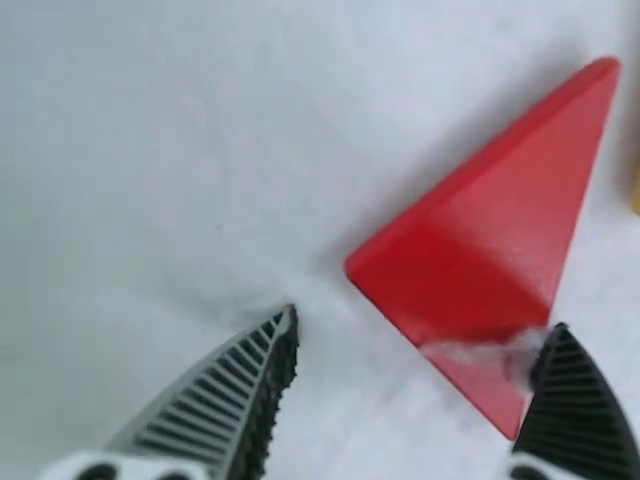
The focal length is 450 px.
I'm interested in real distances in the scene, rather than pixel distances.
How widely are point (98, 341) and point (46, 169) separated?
44 mm

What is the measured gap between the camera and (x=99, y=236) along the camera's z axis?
0.101 meters

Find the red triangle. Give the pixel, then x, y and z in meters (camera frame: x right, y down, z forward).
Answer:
[490,251], at (0.041, 0.004, 0.104)

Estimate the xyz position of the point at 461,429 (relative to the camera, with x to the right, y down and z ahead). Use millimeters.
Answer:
(42, 54, 127)

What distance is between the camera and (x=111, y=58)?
3.35 inches

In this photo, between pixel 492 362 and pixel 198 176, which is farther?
pixel 492 362

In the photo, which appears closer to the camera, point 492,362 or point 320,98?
point 320,98

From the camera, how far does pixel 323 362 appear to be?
117 millimetres

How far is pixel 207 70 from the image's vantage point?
85 millimetres

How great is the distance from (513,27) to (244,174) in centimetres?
5.7

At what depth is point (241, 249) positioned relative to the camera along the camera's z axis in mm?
102

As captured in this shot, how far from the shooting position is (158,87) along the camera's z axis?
87 mm

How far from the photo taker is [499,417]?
0.124m

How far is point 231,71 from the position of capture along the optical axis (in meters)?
0.086

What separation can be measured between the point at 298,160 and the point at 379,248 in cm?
2.6

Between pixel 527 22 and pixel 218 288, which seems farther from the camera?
pixel 218 288

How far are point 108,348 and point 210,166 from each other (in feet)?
0.184

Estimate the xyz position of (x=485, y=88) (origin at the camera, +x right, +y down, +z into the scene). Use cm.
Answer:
(3.4, -2.8, 8.7)
